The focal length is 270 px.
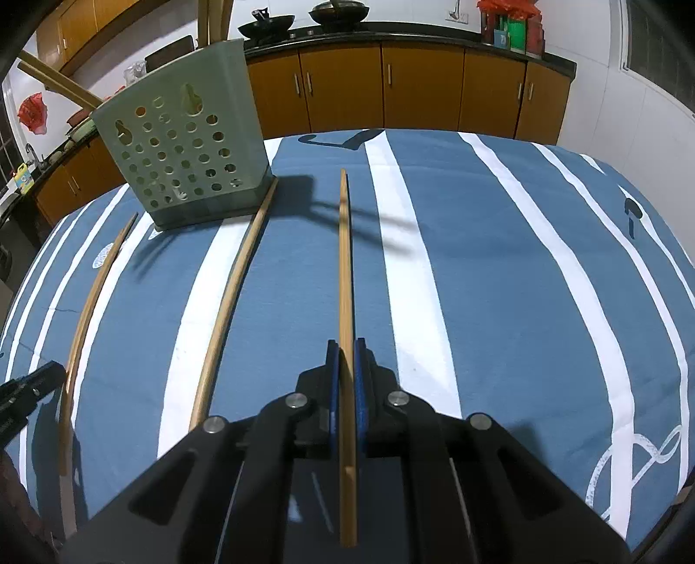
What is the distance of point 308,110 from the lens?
1130mm

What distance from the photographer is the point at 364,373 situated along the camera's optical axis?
0.09 meters

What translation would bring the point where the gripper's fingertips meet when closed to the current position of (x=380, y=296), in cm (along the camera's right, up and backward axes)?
(1.9, 2.9, -2.3)

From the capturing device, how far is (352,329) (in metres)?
0.14

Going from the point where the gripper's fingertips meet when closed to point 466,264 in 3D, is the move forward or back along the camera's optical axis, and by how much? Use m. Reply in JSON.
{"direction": "forward", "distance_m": 0.033}

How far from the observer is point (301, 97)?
1.07m

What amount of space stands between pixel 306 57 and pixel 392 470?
4.582 ft

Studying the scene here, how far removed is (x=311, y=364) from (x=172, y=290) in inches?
4.85

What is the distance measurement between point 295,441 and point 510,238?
7.68 inches

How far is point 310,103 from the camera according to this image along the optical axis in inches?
43.28

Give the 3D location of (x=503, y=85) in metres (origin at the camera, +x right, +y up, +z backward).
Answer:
(0.836, 1.052, -0.939)

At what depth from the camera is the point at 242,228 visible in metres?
0.20

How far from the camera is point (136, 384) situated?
12.4cm

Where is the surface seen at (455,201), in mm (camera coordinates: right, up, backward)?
(92, 69, -204)

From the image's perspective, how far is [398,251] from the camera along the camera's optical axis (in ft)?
0.57

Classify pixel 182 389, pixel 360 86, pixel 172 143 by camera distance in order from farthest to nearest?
pixel 360 86 > pixel 172 143 > pixel 182 389

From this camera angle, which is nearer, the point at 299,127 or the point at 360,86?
the point at 360,86

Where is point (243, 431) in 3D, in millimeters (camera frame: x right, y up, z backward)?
(-30, -43, -65)

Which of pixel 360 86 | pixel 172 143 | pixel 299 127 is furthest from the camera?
pixel 299 127

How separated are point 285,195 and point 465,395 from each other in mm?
206

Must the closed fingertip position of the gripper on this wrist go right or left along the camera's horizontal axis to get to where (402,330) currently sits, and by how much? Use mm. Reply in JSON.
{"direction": "right", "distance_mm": 28}

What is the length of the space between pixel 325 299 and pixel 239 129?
0.437 feet

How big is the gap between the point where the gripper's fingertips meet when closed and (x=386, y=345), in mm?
21

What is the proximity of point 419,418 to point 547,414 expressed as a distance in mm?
95

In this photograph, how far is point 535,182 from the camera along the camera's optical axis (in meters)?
0.23

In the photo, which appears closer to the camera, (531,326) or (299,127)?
(531,326)
